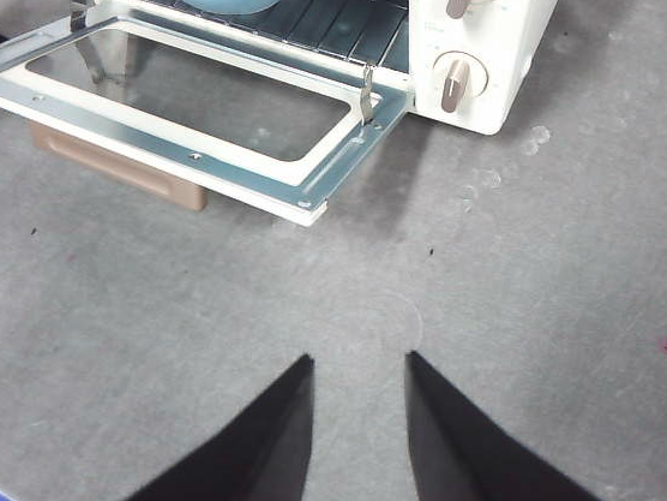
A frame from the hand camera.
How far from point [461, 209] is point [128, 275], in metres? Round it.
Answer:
approx 0.25 metres
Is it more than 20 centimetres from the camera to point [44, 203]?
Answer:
Yep
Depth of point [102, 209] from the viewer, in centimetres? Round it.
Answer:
Depth: 43 centimetres.
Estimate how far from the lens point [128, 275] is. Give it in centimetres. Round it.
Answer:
40 centimetres or so.
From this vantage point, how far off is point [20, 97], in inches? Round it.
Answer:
About 13 inches.
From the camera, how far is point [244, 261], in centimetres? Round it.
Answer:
Around 39 centimetres.
